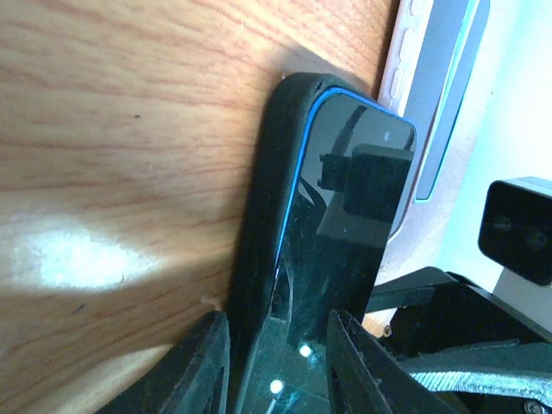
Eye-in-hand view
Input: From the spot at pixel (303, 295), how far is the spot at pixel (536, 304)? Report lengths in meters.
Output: approximately 0.137 m
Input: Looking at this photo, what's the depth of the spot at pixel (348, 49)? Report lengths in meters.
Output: approximately 0.112 m
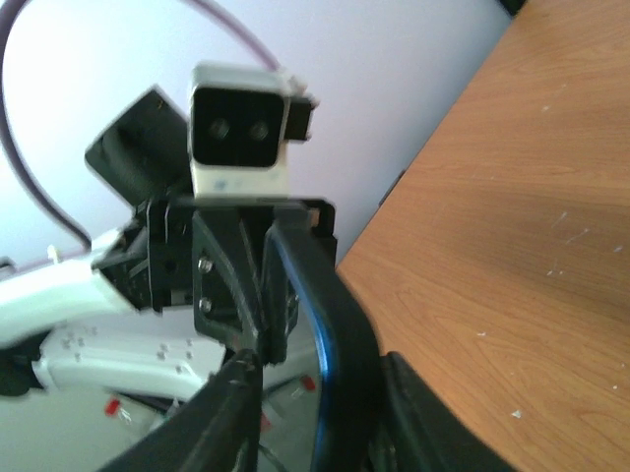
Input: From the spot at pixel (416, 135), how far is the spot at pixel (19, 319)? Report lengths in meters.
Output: approximately 0.691 m
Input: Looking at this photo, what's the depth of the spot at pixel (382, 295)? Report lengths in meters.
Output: approximately 0.534 m
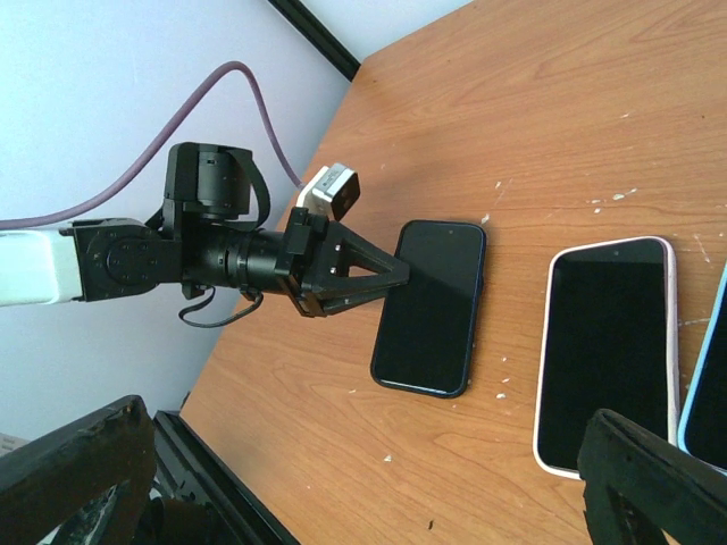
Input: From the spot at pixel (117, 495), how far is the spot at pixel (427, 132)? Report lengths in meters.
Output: approximately 0.531 m
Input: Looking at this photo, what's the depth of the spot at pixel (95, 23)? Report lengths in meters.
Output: approximately 0.638 m
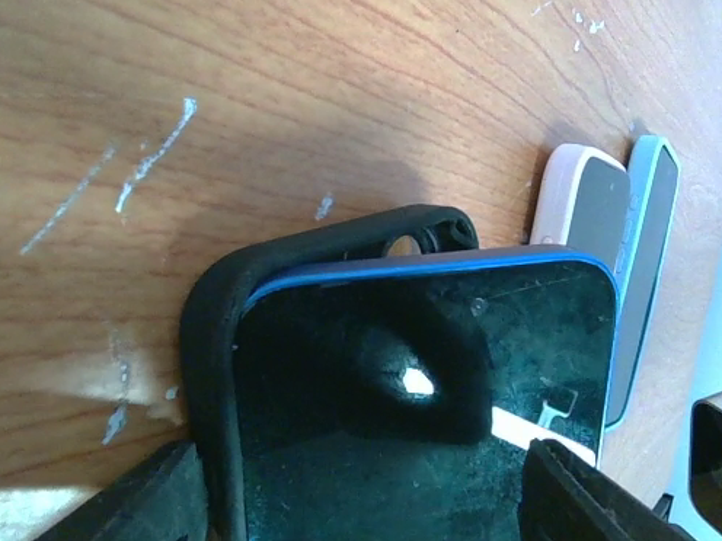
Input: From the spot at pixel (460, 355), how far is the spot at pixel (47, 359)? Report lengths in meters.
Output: approximately 0.067 m
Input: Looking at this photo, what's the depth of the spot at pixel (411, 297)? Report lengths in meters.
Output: approximately 0.096 m
